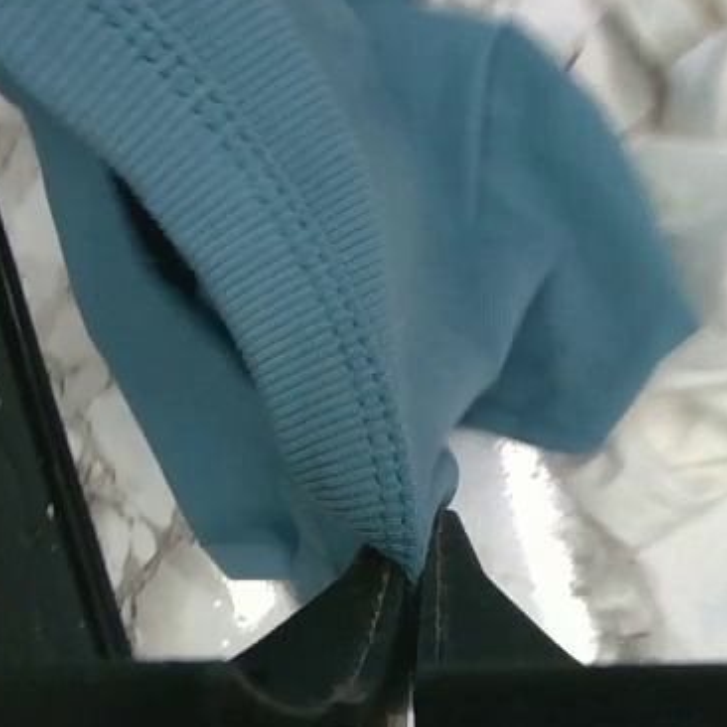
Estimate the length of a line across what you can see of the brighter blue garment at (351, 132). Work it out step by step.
Actual size ≈ 18.6 cm
Edges: (76, 294), (518, 35)
Size in the image = √((518 − 76)² + (294 − 35)²) = 512 px
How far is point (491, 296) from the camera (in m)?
0.281
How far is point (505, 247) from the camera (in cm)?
28.5
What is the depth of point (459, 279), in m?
0.282
